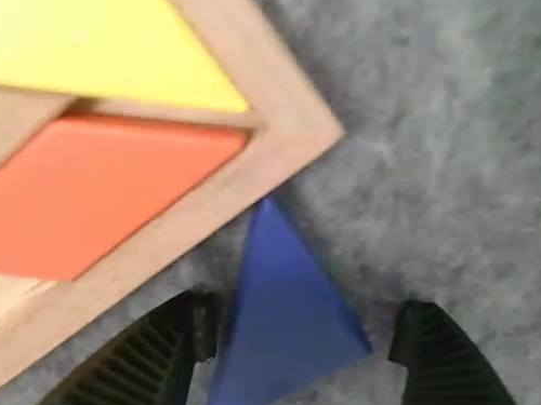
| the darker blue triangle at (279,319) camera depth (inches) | 4.5 |
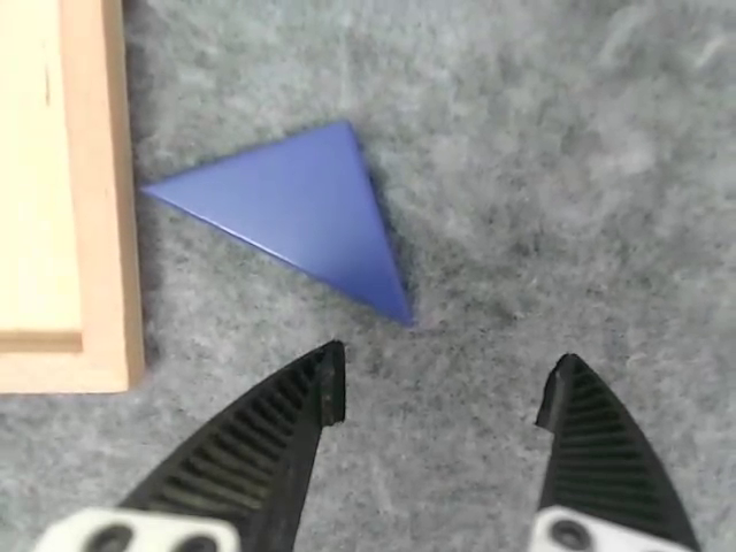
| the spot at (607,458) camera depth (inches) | 3.7 |
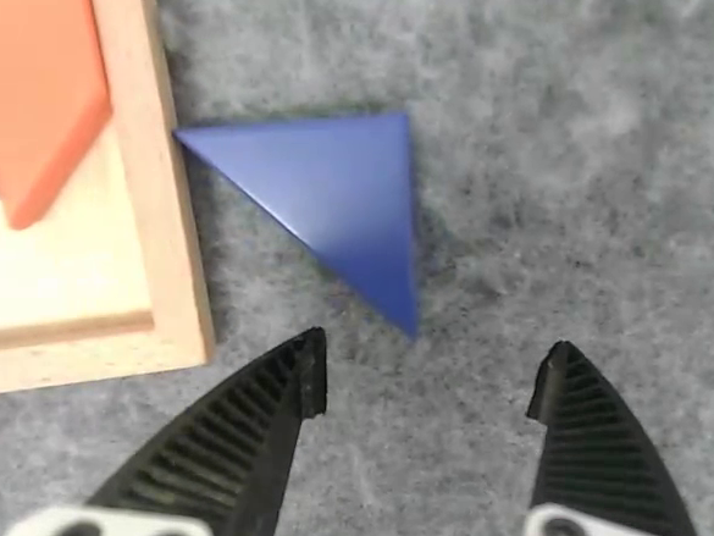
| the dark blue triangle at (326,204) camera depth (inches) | 4.6 |
